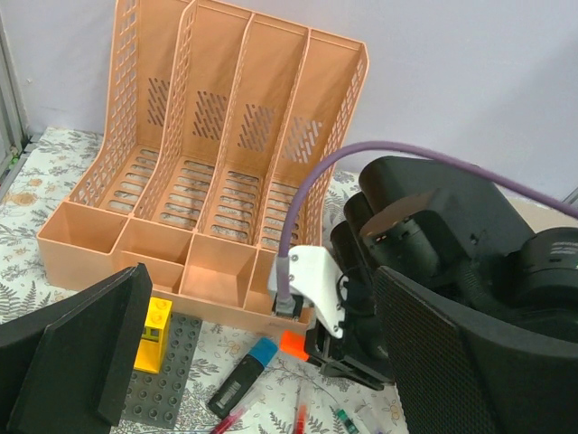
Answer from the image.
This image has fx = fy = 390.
What distance separates the surface at (128, 77) from the surface at (155, 42)?
approx. 6.4cm

distance from camera to the surface at (407, 394)?
approx. 11.4cm

does the surface at (385, 294) sit further than 30cm away from the lens
(yes/no)
no

The surface at (44, 314) is how far from the camera?
approx. 9.0cm

